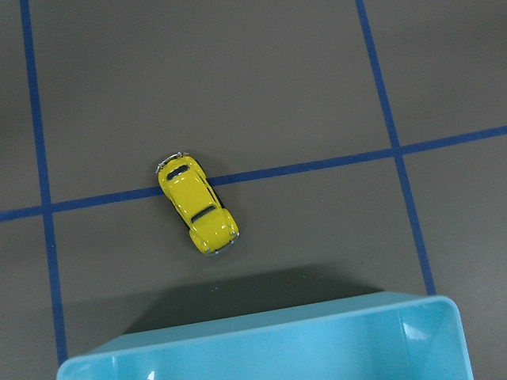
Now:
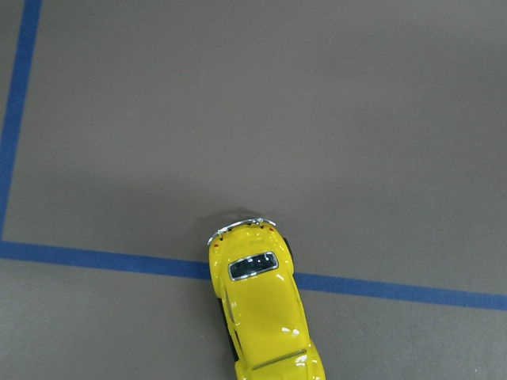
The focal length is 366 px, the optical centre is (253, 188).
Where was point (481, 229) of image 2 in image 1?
[309, 126]
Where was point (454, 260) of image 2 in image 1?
[298, 147]
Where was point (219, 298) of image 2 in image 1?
[169, 198]
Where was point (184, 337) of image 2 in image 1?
[159, 227]
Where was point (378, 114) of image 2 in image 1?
[232, 81]
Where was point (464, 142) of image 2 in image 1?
[286, 82]
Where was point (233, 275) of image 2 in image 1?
[168, 179]
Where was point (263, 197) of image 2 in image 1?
[181, 143]
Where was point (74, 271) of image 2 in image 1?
[92, 208]
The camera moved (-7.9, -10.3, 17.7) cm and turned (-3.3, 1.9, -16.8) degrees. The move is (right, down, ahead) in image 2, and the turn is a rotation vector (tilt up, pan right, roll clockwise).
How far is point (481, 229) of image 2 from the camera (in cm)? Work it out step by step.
Match in image 1: (309, 126)
Lens distortion: small
With the camera's turn undone = (309, 126) rotated by (3.3, -1.9, 16.8) degrees = (316, 122)
Shift in x = 316 - 481 = -165 px
Pixels from centre = 316 - 253 = 63 px
Depth = (focal length * move right - pixels from centre * move ahead) / shift = (366 * (-7.9) - 63 * 17.7) / (-165) = (-2891.4 - 1115.1) / (-165) = -4006.5 / (-165) = 24.3 cm
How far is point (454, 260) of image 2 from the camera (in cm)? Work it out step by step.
Match in image 1: (298, 147)
Lens distortion: small
With the camera's turn undone = (298, 147) rotated by (3.3, -1.9, 16.8) degrees = (299, 139)
Shift in x = 299 - 454 = -155 px
Pixels from centre = 299 - 253 = 46 px
Depth = (focal length * move right - pixels from centre * move ahead) / shift = (366 * (-7.9) - 46 * 17.7) / (-155) = (-2891.4 - 814.2) / (-155) = -3705.6 / (-155) = 23.9 cm
